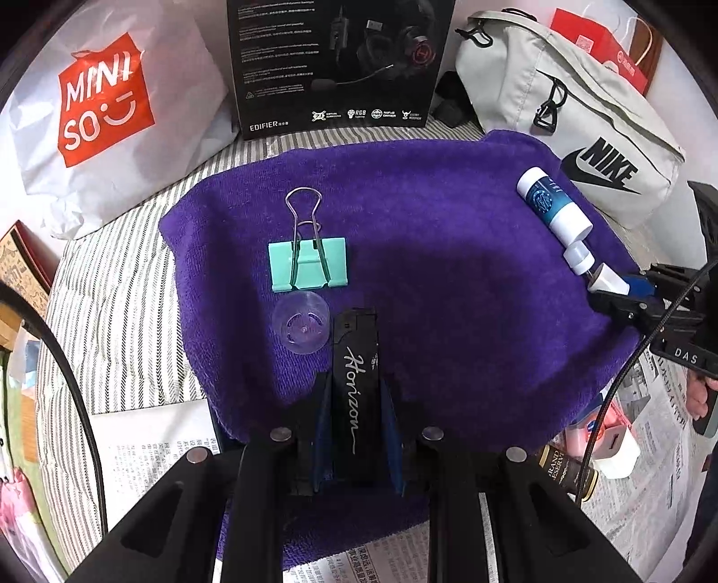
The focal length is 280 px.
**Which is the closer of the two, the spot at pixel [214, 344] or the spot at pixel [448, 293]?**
the spot at pixel [214, 344]

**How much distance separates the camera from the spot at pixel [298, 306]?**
approximately 0.14 m

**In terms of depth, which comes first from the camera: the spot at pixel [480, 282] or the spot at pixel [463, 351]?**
the spot at pixel [463, 351]

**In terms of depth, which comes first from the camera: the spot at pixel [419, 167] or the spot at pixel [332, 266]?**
the spot at pixel [332, 266]

